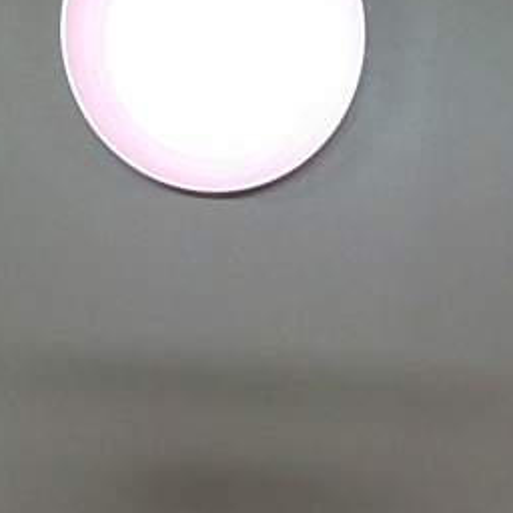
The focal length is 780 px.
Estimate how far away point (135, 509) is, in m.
0.592
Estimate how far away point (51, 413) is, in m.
0.577
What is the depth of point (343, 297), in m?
0.559
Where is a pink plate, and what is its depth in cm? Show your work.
Pixel: (211, 27)
Endpoints: (61, 35), (363, 35)
Apparent size = 363 - 61 = 302 px
Actual size ≈ 19.7 cm
Distance = focal length × actual size / apparent size = 780 × 19.7 / 302 = 50.9 cm
